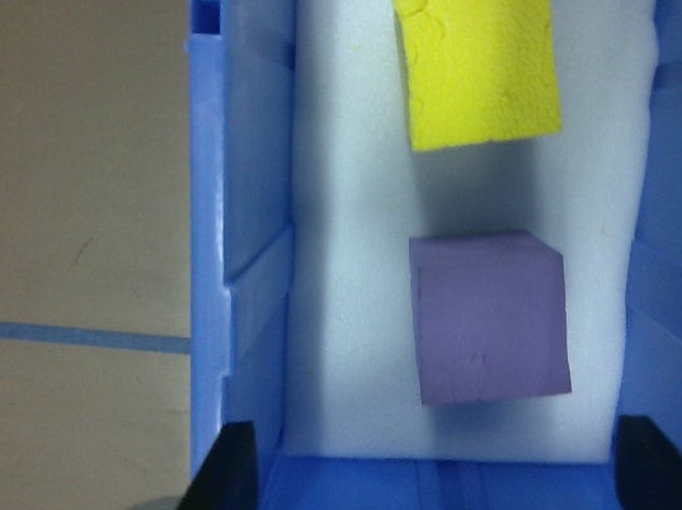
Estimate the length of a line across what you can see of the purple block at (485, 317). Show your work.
True span ≈ 6.0 cm
Edge pixels: (414, 323), (565, 311)
Span in the image = √((565 − 414)² + (323 − 311)²) = 151 px
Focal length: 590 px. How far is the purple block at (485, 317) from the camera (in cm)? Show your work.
Depth = focal length × true span / span in the image = 590 × 6.0 / 151 = 23.4 cm
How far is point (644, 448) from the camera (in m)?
0.125
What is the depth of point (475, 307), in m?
0.235
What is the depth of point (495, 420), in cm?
30.2
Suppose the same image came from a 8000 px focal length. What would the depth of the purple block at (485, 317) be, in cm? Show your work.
Depth = focal length × true span / span in the image = 8000 × 6.0 / 151 = 317.9 cm
